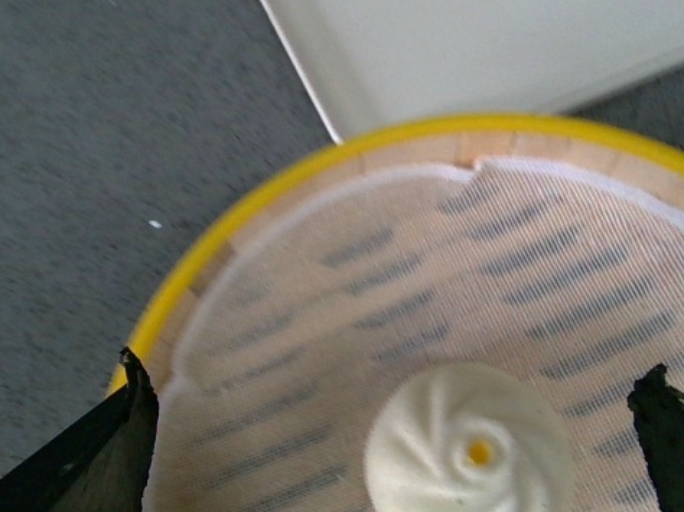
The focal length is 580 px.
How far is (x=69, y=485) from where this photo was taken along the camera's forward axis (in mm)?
70

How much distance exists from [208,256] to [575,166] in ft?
0.405

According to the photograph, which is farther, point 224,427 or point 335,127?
point 335,127

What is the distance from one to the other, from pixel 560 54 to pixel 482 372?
0.611ft

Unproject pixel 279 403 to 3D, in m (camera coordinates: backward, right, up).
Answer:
(-0.186, -0.020, -0.048)

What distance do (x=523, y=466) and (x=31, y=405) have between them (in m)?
0.189

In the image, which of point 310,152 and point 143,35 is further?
point 143,35

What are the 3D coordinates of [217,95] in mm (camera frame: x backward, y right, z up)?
(-290, -62, 80)

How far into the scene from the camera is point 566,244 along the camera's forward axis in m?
0.201

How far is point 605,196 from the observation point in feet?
0.645

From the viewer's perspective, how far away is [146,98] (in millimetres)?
294

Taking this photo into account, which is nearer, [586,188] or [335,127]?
[586,188]

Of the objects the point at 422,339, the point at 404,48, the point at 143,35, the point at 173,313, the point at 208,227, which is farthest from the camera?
the point at 143,35

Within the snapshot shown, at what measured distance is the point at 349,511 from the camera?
17.1 centimetres

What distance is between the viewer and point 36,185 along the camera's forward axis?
0.276 m

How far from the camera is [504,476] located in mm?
141

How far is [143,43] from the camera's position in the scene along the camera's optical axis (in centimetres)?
31.3

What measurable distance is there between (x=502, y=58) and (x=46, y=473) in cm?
27.0

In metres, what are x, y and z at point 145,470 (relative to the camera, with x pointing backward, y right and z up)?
(-0.092, -0.032, -0.035)

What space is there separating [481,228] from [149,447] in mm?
146

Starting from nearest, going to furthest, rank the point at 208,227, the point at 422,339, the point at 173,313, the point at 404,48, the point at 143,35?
the point at 173,313 < the point at 422,339 < the point at 208,227 < the point at 404,48 < the point at 143,35

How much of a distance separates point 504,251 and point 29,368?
0.637 feet

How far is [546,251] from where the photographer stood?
0.202 m
